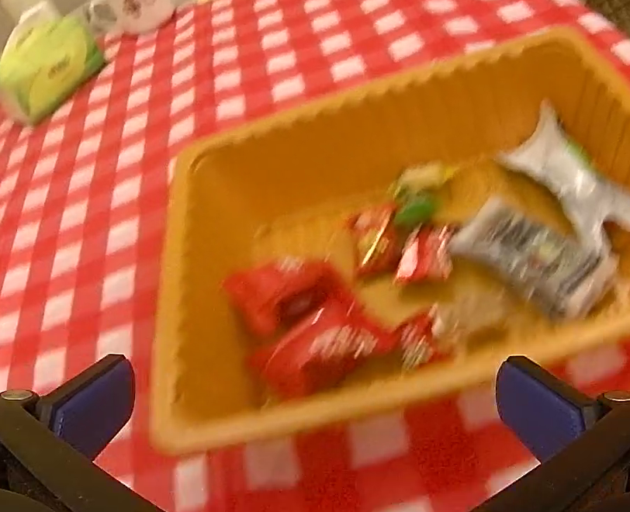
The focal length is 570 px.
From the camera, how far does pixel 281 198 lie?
38.7cm

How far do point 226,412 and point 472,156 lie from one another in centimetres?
22.7

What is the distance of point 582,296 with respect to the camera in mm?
266

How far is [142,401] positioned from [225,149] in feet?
0.550

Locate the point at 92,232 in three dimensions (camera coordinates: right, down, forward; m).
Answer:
(-0.187, -0.018, 0.465)

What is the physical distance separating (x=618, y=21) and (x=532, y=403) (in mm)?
1078

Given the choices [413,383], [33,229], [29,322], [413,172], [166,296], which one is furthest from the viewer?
[33,229]

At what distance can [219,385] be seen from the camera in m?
0.283

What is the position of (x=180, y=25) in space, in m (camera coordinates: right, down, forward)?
(-0.175, -0.296, 0.698)

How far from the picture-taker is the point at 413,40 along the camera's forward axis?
49.6 cm

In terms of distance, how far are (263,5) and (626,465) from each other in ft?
2.222

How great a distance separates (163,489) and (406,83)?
0.278 meters

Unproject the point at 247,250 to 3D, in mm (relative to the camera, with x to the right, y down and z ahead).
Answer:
(-44, -3, 378)

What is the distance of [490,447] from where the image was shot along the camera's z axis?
25.4cm

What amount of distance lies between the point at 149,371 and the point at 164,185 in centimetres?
18.3

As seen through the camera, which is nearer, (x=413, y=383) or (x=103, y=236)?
(x=413, y=383)

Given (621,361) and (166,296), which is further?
(166,296)

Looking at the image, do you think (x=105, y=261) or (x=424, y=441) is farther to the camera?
(x=105, y=261)

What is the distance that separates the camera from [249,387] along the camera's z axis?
30.4 cm

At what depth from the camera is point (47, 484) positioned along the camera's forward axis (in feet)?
0.215

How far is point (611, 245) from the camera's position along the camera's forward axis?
292 millimetres

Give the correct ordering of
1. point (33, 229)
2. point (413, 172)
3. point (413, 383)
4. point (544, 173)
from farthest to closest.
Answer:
point (33, 229), point (413, 172), point (544, 173), point (413, 383)

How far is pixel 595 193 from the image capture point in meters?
0.293
